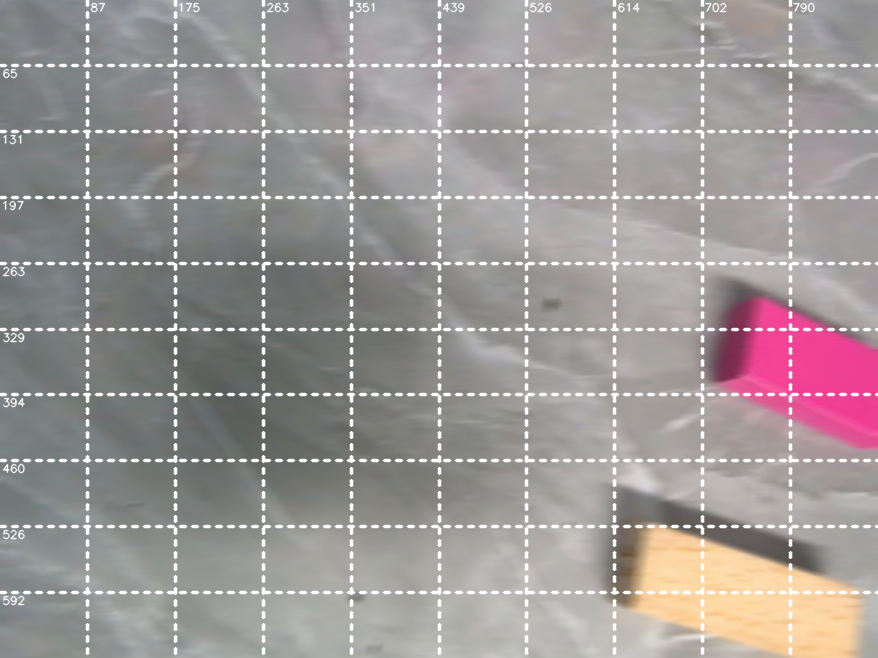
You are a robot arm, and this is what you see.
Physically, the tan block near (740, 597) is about 7.8cm in length.
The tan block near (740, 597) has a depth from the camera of 18.6cm.
